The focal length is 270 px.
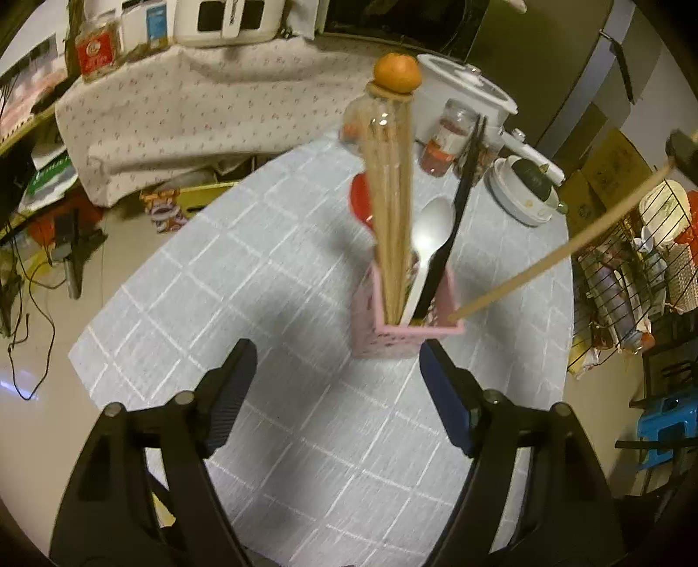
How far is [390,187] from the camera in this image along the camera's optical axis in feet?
0.605

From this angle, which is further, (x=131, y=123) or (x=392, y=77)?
(x=131, y=123)

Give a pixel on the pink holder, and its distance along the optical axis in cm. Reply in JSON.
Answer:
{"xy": [375, 322], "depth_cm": 18.8}

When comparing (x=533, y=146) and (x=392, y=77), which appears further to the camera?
(x=533, y=146)

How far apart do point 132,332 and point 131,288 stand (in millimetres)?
57

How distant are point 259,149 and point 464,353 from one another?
0.568 m

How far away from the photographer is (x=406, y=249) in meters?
0.212

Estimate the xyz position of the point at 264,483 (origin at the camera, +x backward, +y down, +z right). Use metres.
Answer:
(-0.191, 0.198, -0.070)

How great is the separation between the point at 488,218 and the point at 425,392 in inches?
13.47

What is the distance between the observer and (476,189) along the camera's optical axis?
0.474 m

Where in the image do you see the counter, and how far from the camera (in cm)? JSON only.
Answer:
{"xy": [262, 283], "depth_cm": 29.4}

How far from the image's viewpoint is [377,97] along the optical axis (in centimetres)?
36.0

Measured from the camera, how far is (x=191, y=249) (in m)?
0.295

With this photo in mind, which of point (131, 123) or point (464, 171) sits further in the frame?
point (131, 123)

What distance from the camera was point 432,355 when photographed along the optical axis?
3.99 inches

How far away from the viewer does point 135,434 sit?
0.054m

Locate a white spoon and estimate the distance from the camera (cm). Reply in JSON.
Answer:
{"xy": [430, 235], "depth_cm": 21.2}

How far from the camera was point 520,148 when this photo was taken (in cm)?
45.1

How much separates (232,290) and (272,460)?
0.185 metres

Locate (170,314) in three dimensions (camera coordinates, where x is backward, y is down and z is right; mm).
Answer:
(-253, 43, -184)
